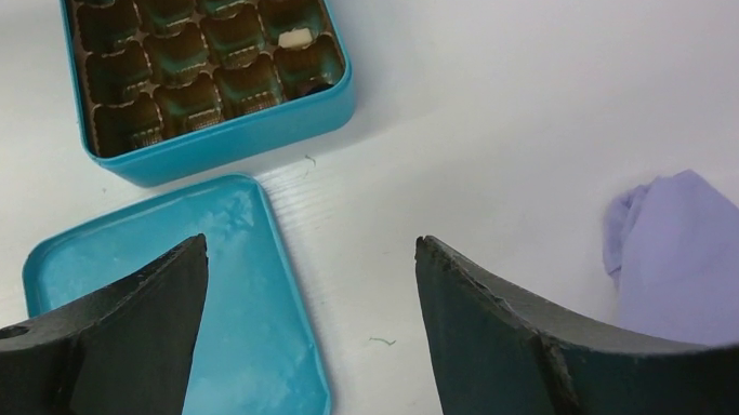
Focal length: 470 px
Q1. Does the teal square lid located at (258, 391) fall inside the right half of the frame?
A1. no

Q2. Cutting the print down the middle and keeping only the left piece, would you still have most of the teal box located at (210, 56)?
A2. yes

